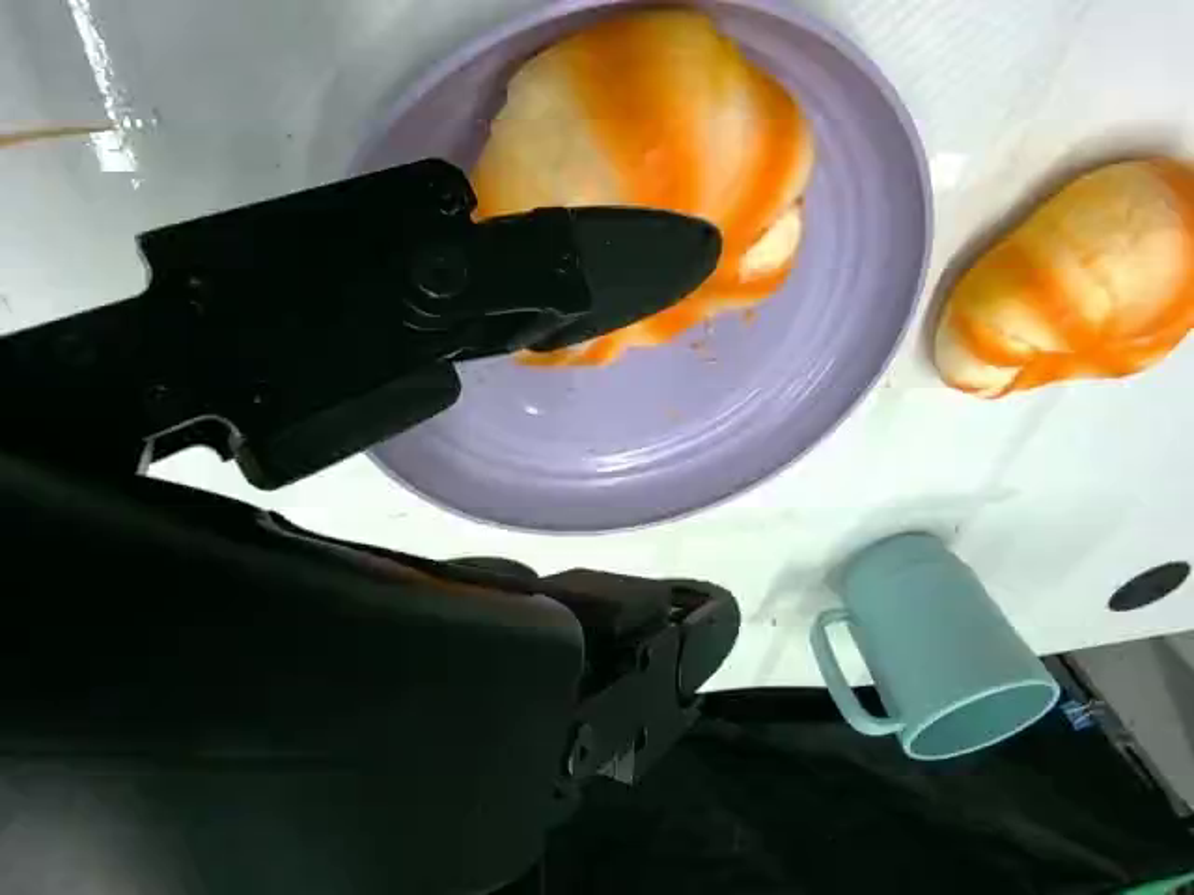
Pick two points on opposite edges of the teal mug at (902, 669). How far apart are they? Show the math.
Physical size ~ 9.5 cm
Edge pixels: (842, 715), (994, 601)
Size in the image = sqrt((994 - 842)**2 + (715 - 601)**2) = 190 px
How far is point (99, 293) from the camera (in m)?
0.21
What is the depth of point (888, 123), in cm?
20.6
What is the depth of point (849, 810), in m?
0.73
